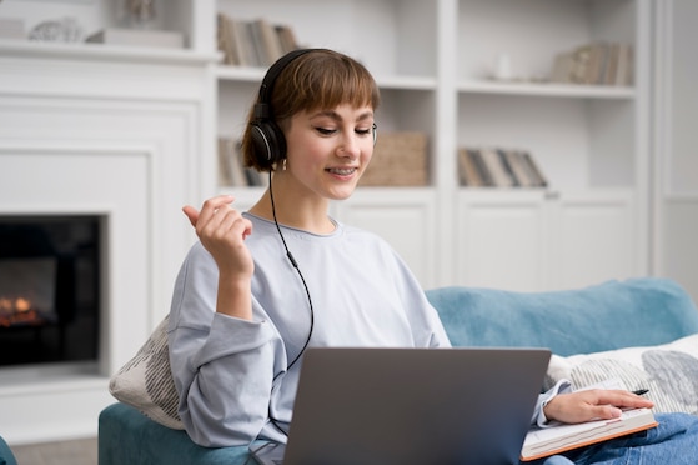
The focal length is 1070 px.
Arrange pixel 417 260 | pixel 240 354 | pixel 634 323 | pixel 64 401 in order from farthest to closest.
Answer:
pixel 417 260, pixel 64 401, pixel 634 323, pixel 240 354

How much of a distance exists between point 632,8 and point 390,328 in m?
3.79

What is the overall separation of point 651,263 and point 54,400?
2923mm

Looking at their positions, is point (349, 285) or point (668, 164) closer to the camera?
point (349, 285)

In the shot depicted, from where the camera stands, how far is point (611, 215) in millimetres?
5141

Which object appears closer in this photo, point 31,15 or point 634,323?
point 634,323

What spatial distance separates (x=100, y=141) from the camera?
155 inches

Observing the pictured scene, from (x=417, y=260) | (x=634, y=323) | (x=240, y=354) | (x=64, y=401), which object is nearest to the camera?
(x=240, y=354)

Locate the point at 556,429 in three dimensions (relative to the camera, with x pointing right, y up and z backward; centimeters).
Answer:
(34, -32, -174)

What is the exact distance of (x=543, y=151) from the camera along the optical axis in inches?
212

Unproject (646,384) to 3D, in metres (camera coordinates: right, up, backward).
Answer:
(0.60, -0.30, -2.13)

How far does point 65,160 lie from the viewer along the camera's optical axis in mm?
3888

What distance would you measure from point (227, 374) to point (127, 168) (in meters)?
2.55

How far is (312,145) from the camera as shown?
1765mm

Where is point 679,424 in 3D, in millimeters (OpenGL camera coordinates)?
(557, -323, -1790)

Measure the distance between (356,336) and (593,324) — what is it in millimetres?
825

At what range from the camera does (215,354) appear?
156cm

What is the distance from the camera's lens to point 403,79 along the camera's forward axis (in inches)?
182

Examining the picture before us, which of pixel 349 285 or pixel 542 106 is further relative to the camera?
pixel 542 106

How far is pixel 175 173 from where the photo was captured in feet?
13.3

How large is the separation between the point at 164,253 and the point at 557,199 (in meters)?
1.94

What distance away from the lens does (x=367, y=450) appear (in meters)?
1.43

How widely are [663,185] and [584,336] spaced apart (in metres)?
3.05
